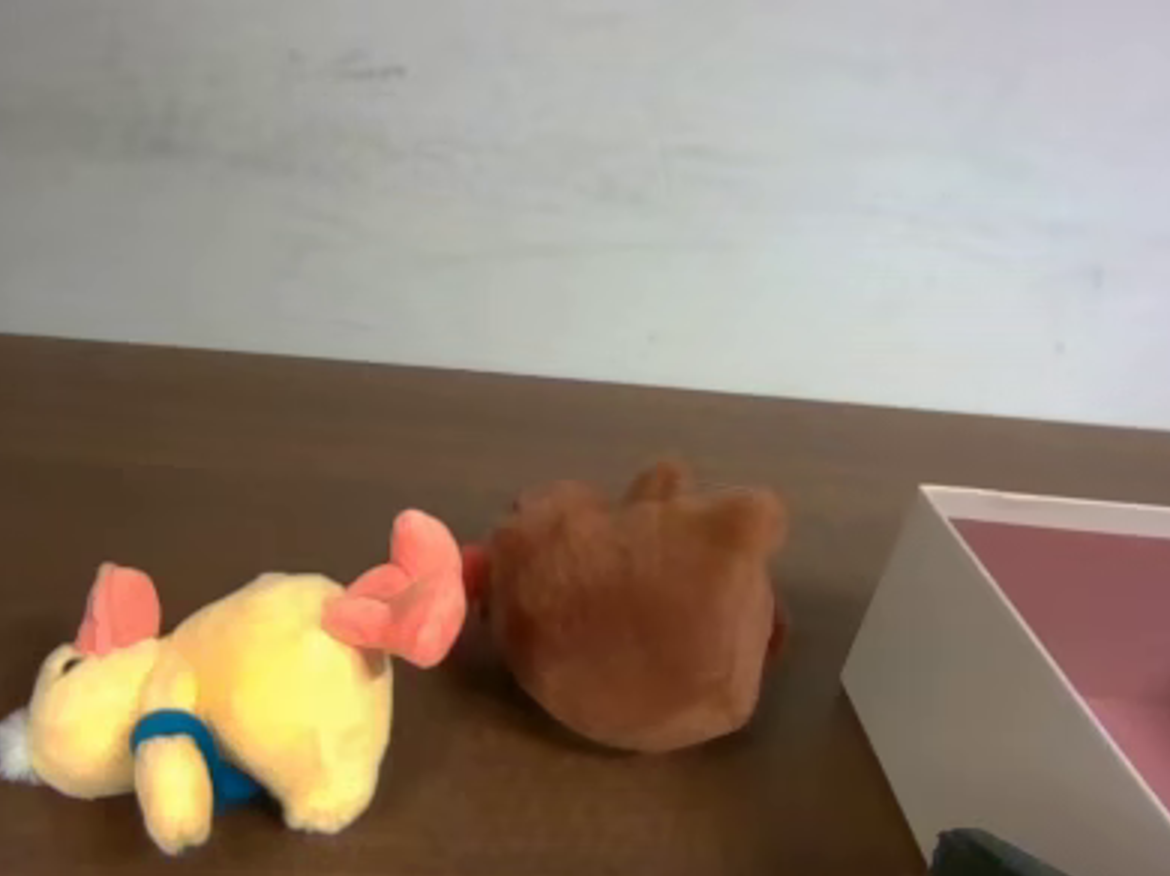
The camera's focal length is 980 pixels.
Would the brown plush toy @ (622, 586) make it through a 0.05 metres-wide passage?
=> No
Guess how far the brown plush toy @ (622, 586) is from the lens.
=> Estimated at 32.8 centimetres.
